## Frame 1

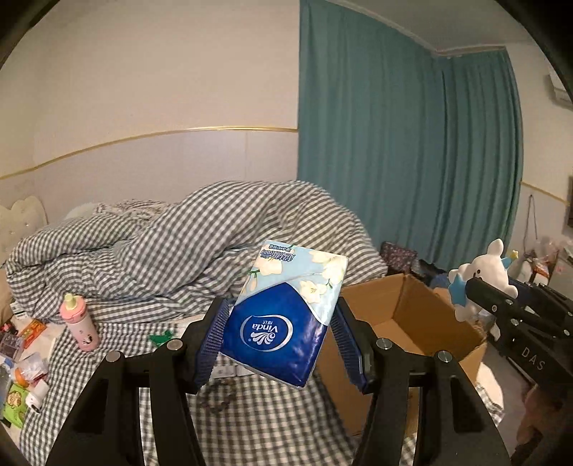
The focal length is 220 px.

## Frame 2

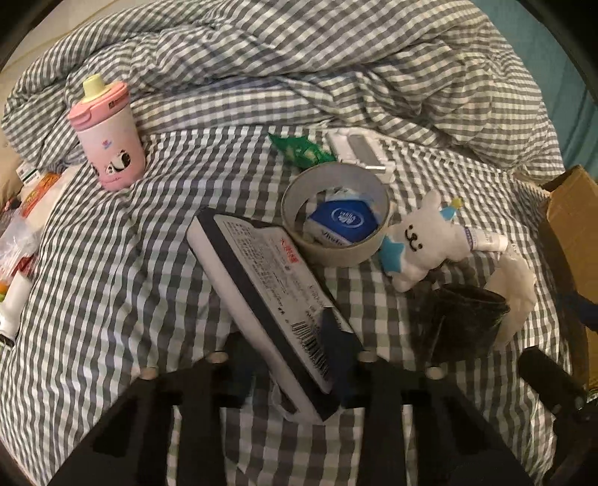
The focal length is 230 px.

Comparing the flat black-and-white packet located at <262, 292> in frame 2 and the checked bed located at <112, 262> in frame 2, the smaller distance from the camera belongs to the flat black-and-white packet.
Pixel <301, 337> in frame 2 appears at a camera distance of 10.1 cm.
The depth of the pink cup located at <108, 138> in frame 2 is 18.0 cm.
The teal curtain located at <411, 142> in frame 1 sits 153.9 cm from the camera.
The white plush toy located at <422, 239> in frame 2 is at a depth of 13.4 cm.
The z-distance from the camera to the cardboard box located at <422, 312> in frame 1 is 42.3 cm.
